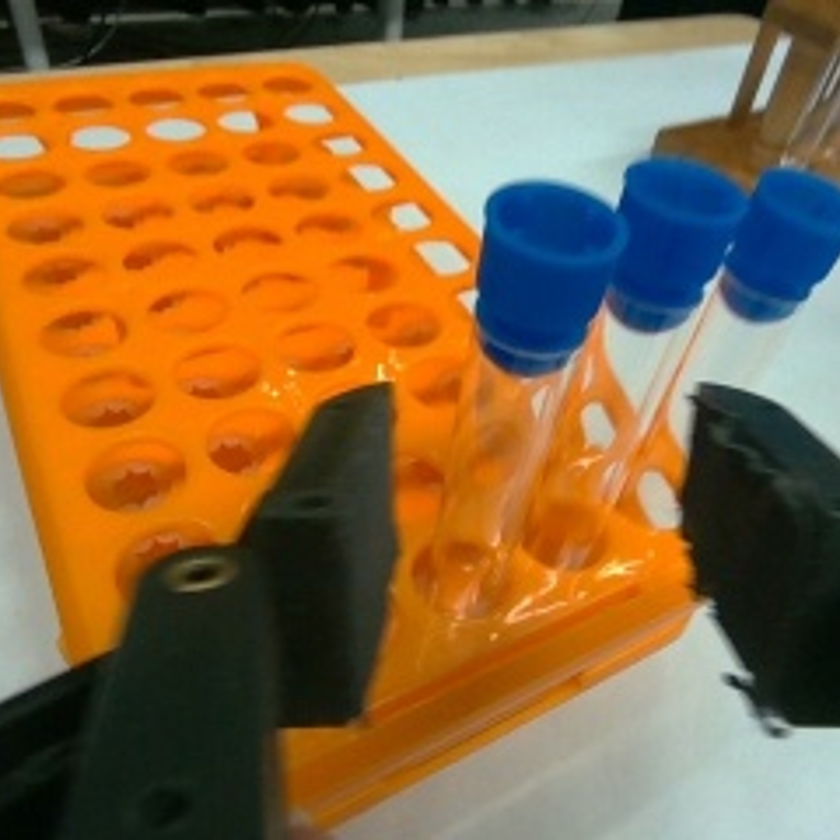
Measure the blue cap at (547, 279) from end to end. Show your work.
Real size: about 2.2 cm
Edge pixels: (535, 373), (561, 186)
Size in pixels = sqrt((561 - 535)^2 + (373 - 186)^2) = 189 px
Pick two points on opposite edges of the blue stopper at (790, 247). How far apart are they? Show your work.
Real size: about 2.2 cm
Edge pixels: (760, 319), (819, 181)
Size in pixels = sqrt((819 - 760)^2 + (319 - 181)^2) = 150 px
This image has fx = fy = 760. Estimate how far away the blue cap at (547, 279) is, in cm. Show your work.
Distance from the camera = focal length * real size / size in pixels = 760 * 2.2 / 189 = 8.8 cm
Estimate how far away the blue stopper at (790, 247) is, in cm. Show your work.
Distance from the camera = focal length * real size / size in pixels = 760 * 2.2 / 150 = 11.1 cm
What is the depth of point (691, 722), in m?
0.176
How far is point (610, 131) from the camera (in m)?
0.398
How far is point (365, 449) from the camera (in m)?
0.086
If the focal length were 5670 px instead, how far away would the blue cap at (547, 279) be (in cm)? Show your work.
Distance from the camera = focal length * real size / size in pixels = 5670 * 2.2 / 189 = 66.0 cm
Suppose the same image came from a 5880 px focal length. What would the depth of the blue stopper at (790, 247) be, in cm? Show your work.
Distance from the camera = focal length * real size / size in pixels = 5880 * 2.2 / 150 = 86.2 cm
